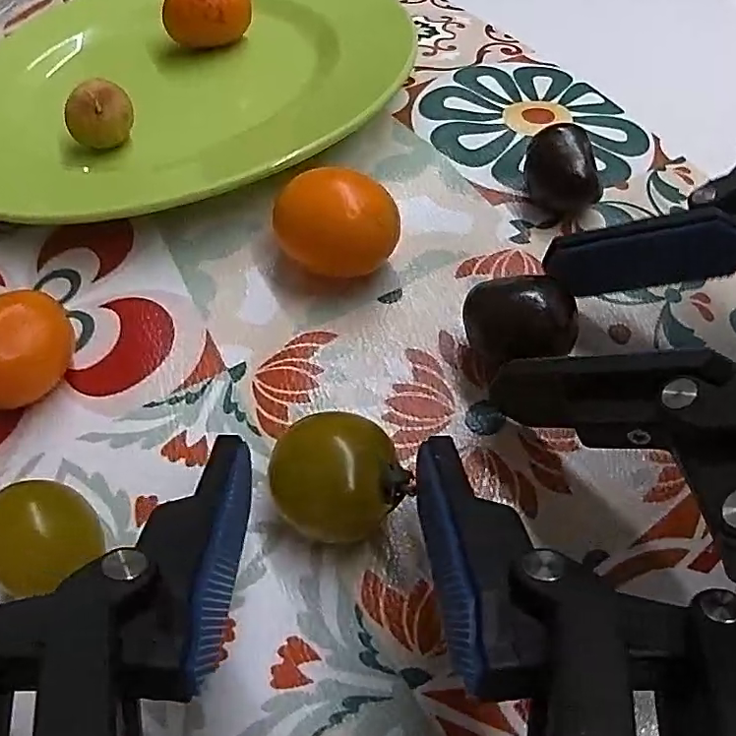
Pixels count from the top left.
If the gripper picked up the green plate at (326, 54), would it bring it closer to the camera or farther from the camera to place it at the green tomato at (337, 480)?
closer
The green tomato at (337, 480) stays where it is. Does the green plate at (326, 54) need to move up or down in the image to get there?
down
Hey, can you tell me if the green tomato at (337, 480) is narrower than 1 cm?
no
